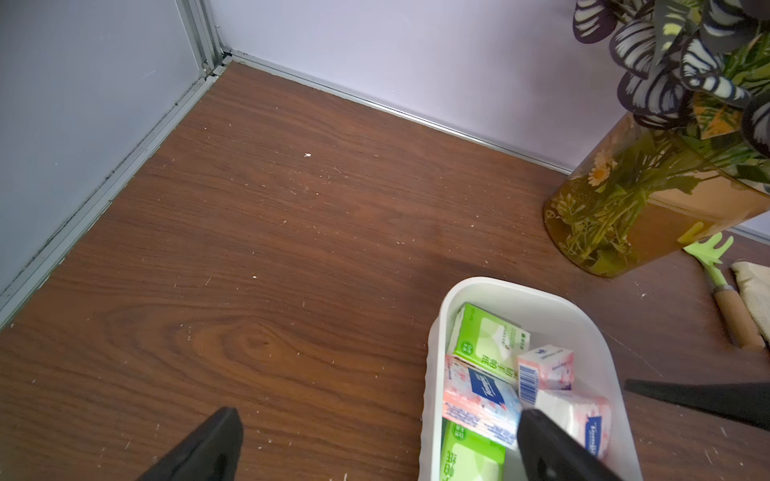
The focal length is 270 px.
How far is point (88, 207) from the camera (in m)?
0.286
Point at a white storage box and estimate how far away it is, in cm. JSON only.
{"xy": [557, 324], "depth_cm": 26.6}
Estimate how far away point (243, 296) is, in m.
0.266
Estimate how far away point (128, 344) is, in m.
0.228
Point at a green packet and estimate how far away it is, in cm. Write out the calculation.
Position in the image: (487, 341)
Edges: (454, 326), (516, 356)
Size in the image = sqrt((516 - 454)**2 + (356 - 326)**2) = 69 px
Actual size ~ 6.8 cm
Depth = focal length * actual size / size in the image = 270 * 6.8 / 69 = 26.6 cm
